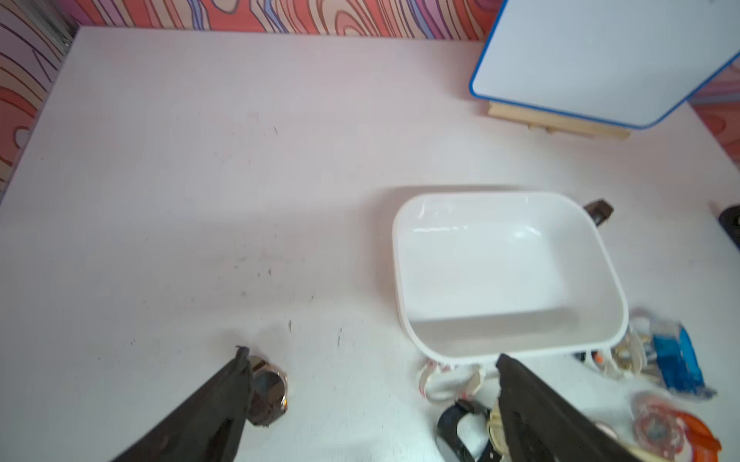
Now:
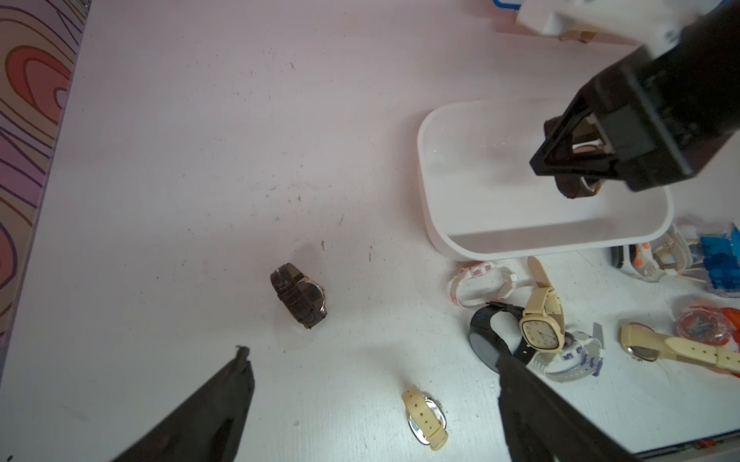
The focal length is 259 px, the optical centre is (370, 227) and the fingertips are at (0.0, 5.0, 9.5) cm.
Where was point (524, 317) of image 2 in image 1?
[491, 420]
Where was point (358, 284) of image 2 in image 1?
[324, 372]
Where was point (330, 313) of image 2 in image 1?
[291, 406]
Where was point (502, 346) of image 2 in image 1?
[466, 456]
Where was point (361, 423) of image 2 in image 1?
out of view
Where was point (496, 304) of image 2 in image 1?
[464, 406]
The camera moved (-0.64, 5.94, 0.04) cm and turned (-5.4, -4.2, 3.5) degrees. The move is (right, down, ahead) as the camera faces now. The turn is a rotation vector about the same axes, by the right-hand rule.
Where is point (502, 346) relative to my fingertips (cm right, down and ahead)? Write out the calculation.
Same point in image 1: (466, 456)
Lens distortion: small
Corrected for the turn = (466, 456) rotated by (5.4, 4.2, -3.5) degrees = (493, 415)
Parallax in y = 415 - 346 = 69 px
Pixels from centre = 415 - 227 = 188 px
Depth = (focal length * move down - pixels from centre * move ahead) / parallax = (259 * 5.94 - 188 * 0.04) / 69 = (1538.46 - 7.52) / 69 = 1530.94 / 69 = 22.2 cm
Right of the camera ~ 11.3 cm
Down from the camera ~ 9.6 cm
Offset = (right, down, depth) - fingertips = (11.3, 9.6, 22.2) - (0.0, 5.0, 9.5) = (11.3, 4.6, 12.7) cm
Would closing now pinch that exact spot? no
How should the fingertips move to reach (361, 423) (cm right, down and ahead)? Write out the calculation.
Same point in image 1: out of view, so can't triangulate
Depth ~ 24.8 cm
Right of the camera ~ -0.9 cm
Down from the camera ~ 17.7 cm
Offset = (right, down, depth) - fingertips = (-0.9, 17.7, 24.8) - (0.0, 5.0, 9.5) = (-0.9, 12.7, 15.3) cm
Would closing now pinch that exact spot? no
